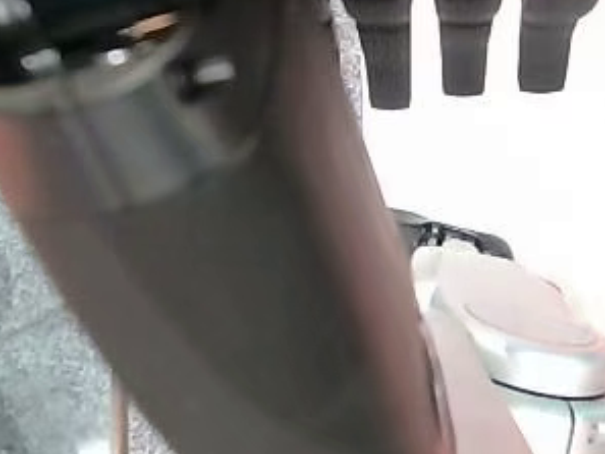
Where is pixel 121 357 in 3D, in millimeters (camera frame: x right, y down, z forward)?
(-18, 13, 69)

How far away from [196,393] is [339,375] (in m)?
0.016

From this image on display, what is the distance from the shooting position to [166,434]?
0.257 feet

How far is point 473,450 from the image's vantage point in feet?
0.473

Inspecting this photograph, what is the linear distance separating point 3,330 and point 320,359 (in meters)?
0.789

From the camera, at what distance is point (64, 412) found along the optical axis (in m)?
0.765

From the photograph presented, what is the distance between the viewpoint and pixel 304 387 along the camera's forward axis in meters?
0.074

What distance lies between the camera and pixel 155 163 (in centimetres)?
5.4

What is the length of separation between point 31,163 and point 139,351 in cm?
2.3

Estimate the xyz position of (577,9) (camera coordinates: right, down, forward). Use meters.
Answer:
(0.057, -0.045, 0.115)

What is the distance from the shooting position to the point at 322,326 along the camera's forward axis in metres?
0.071

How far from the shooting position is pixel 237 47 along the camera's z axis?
0.174 ft

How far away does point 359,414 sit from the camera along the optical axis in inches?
3.21

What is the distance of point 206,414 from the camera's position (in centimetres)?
7.3

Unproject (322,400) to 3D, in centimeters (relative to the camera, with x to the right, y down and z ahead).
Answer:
(0.3, 2.0, 7.6)

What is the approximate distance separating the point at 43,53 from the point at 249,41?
0.017 m

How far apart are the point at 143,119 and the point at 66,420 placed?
783 mm
